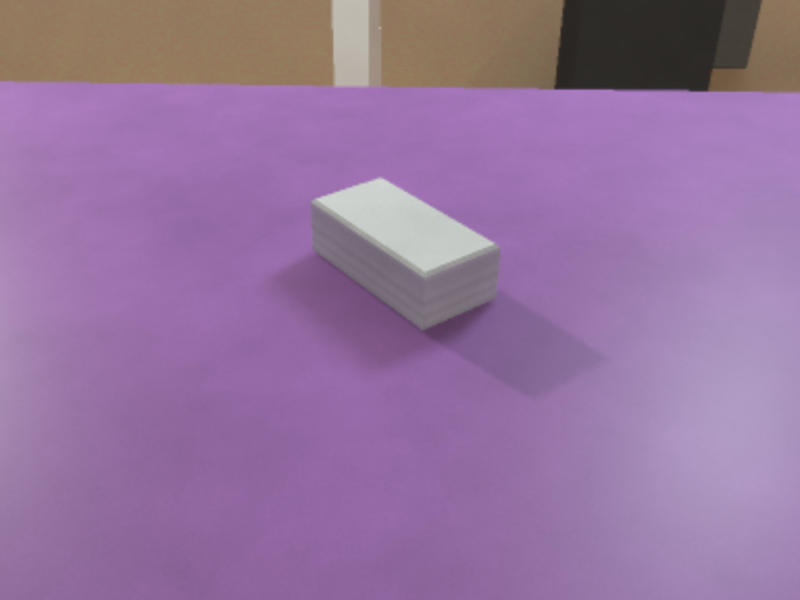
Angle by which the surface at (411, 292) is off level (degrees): 90 degrees
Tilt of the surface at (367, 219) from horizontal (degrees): 1 degree
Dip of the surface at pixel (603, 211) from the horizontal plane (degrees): 0 degrees
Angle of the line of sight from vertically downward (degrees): 57 degrees
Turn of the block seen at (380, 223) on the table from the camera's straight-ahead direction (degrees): 38 degrees
